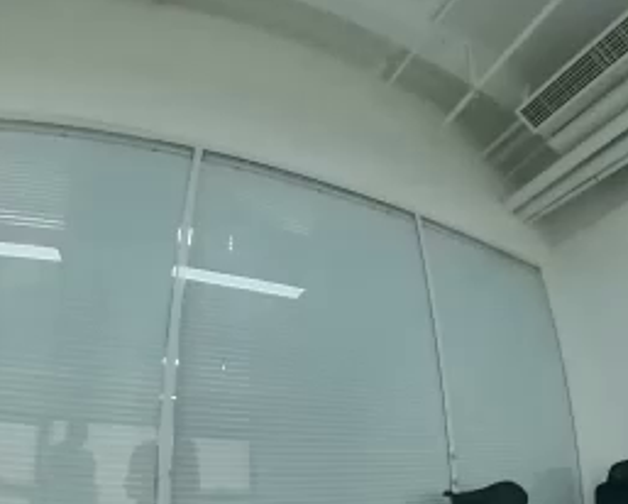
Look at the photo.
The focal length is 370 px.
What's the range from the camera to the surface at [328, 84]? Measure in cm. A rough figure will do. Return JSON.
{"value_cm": 224}
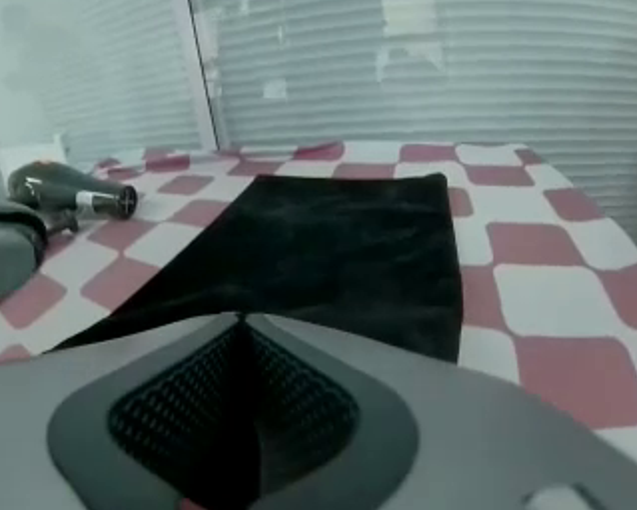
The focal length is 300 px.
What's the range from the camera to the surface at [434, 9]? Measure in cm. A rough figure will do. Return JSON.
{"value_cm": 35}
